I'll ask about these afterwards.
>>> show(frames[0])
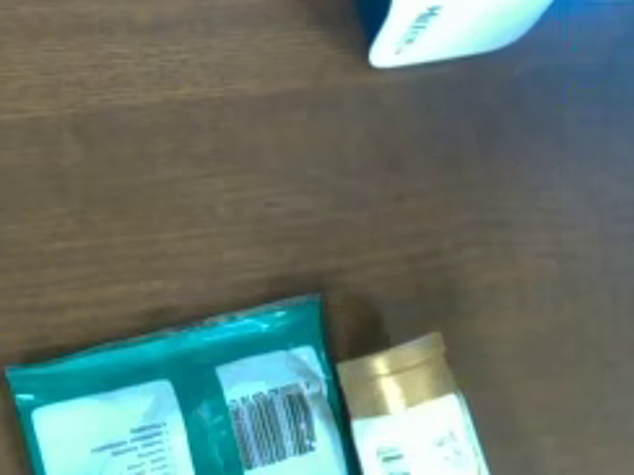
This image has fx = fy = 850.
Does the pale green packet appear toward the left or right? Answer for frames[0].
Left
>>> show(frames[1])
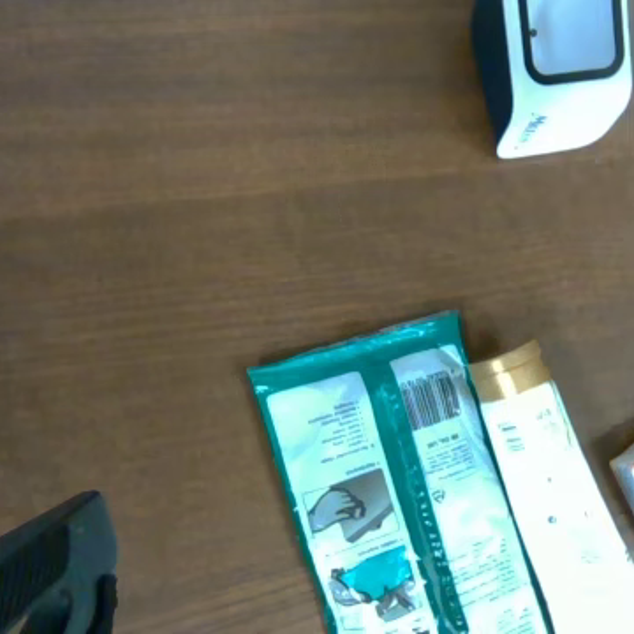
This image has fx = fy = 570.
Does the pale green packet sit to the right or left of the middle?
Right
